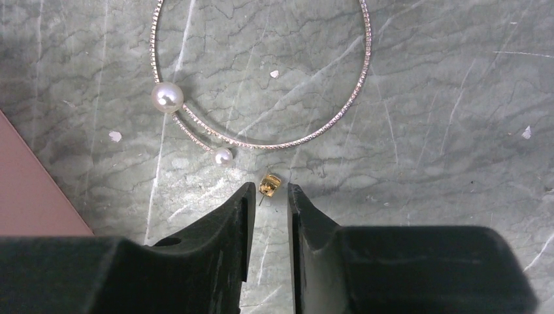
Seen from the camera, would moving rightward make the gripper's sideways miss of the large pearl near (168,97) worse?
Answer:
Yes
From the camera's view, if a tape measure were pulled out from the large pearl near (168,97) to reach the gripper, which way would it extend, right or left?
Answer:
Right
